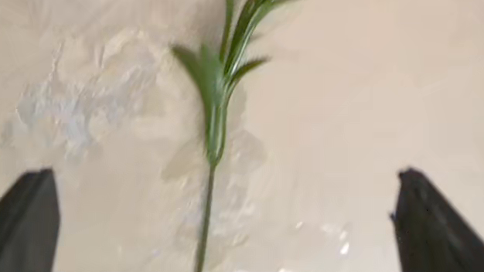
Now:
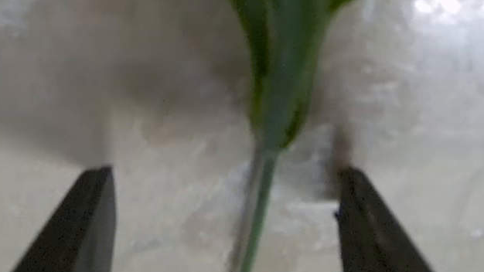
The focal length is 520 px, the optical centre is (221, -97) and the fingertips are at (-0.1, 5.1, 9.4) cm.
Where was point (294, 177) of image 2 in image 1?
[222, 196]
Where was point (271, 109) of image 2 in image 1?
[213, 146]
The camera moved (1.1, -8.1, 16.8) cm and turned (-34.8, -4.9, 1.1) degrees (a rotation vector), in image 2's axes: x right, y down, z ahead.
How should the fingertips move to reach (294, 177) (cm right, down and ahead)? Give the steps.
Same point in image 1: (222, 196)
Lens distortion: small
Corrected for the turn = (222, 196) rotated by (34.8, 4.9, -1.1) degrees = (267, -146)
Disparity in y = -146 − 177 = -323 px
Pixels from centre = -146 − (-97) = -49 px
Depth = (focal length × move down − pixels from centre × move ahead) ÷ disparity = (520 × (-8.1) − (-49) × 16.8) ÷ (-323) = (-4212 − (-823.2)) ÷ (-323) = -3388.8 ÷ (-323) = 10.5 cm
Right of the camera ≈ 1.5 cm
Down from the camera ≈ 5.2 cm
Offset = (right, down, depth) − fingertips = (1.5, 5.2, 10.5) − (-0.1, 5.1, 9.4) = (1.6, 0.1, 1.1) cm
If I closed now, would that point be between the fingertips? maybe
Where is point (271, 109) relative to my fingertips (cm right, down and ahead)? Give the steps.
Same point in image 1: (213, 146)
Lens distortion: small, but non-square pixels can throw off triangulation
Estimated depth ≈ 8.4 cm
Right of the camera ≈ 0.8 cm
Down from the camera ≈ 3.1 cm
Offset = (right, down, depth) − fingertips = (0.8, 3.1, 8.4) − (-0.1, 5.1, 9.4) = (0.9, -2.0, -1.0) cm
If I closed now, would that point be between the fingertips? no
